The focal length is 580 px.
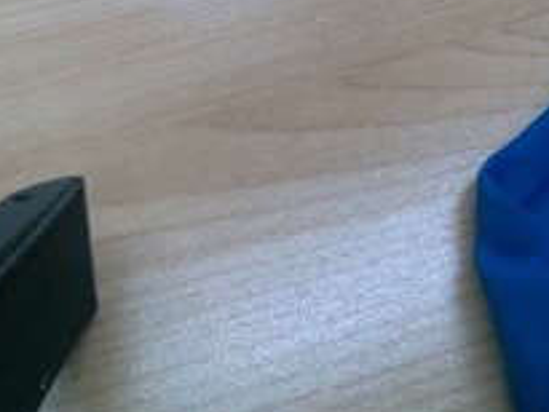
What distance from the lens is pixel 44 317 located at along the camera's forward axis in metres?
0.07

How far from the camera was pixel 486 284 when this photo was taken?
93mm

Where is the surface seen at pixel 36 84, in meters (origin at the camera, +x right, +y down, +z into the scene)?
(-0.050, -0.026, 0.122)

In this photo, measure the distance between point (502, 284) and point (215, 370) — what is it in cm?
4.7

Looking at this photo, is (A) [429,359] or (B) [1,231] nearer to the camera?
(B) [1,231]

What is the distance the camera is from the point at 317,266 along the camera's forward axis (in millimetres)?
104

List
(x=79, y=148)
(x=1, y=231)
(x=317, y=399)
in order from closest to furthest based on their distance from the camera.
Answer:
(x=1, y=231) < (x=317, y=399) < (x=79, y=148)

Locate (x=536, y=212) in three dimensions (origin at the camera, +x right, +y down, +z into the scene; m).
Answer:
(0.043, 0.001, 0.095)

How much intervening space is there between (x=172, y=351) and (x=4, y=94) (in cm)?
6.6

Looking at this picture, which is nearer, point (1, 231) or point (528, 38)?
point (1, 231)

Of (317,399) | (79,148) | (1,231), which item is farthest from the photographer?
(79,148)

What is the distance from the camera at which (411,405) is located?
0.09 m

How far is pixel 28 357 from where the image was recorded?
71mm

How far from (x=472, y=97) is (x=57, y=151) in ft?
0.28

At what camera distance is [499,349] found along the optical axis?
9.2cm

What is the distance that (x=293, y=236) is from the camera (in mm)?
106

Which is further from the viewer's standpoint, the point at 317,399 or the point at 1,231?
the point at 317,399

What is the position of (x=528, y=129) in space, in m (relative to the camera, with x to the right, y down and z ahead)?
(0.044, -0.013, 0.099)

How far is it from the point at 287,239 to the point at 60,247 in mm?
42

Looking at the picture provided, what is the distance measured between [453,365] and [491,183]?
31 mm

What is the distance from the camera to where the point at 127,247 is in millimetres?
106

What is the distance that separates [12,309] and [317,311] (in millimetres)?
50

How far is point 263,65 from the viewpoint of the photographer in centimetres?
12.3
